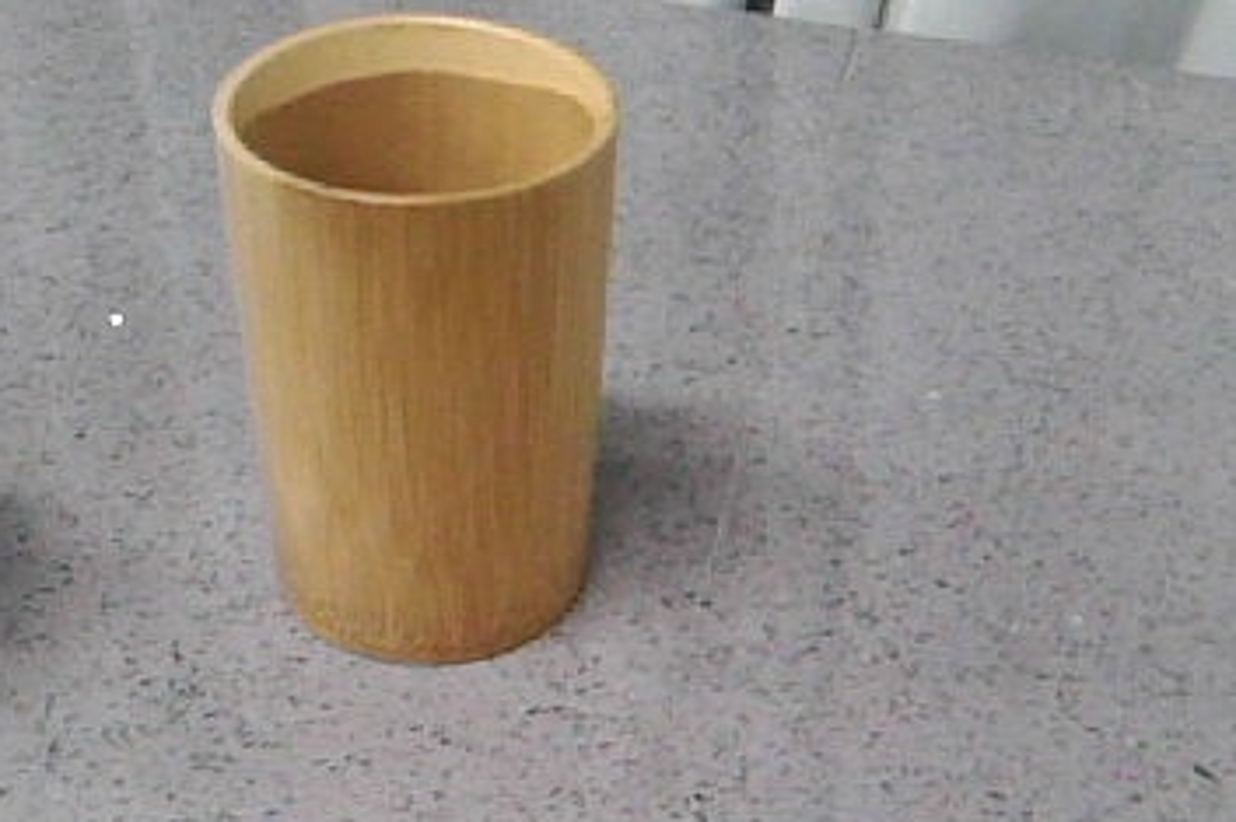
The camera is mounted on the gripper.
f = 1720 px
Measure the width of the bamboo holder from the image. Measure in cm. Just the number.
7.6
